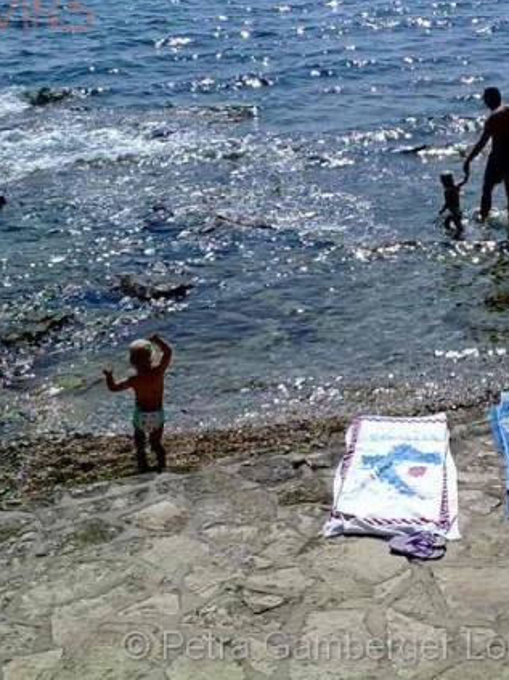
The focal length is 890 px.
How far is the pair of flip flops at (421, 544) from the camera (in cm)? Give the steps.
Edges: (389, 546), (447, 546)
True size ~ 38.9 cm
Apparent size = 447 - 389 = 58 px
Depth = focal length * true size / apparent size = 890 * 38.9 / 58 = 596.9 cm
